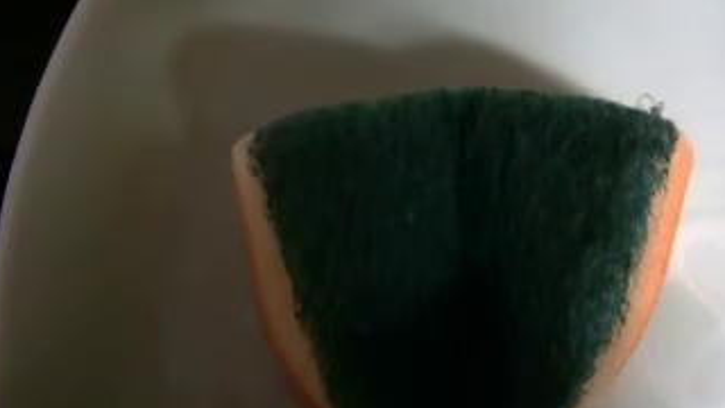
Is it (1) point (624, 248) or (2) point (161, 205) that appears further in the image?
(2) point (161, 205)

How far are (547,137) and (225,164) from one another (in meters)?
0.051

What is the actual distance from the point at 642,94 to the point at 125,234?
7.9 centimetres

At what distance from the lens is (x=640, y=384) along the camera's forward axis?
0.101 metres

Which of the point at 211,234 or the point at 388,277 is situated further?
the point at 211,234

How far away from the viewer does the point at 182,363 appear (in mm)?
110

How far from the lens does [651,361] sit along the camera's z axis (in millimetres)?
101

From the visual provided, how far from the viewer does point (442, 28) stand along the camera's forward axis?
111 millimetres

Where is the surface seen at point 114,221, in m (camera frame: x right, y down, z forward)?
(-0.035, 0.002, 0.110)

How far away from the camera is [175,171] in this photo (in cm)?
11.2

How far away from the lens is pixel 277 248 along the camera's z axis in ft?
0.284

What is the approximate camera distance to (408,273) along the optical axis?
0.272 ft

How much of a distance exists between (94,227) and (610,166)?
72 mm

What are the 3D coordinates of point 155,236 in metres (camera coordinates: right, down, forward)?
(-0.030, 0.005, 0.111)

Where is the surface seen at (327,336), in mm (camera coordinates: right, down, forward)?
(-4, 15, 83)

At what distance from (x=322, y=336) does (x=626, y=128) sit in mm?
43

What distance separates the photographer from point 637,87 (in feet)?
0.351

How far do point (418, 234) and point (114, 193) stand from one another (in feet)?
0.163

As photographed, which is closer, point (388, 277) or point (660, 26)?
point (388, 277)

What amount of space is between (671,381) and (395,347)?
46 mm

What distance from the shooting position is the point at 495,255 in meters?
0.082
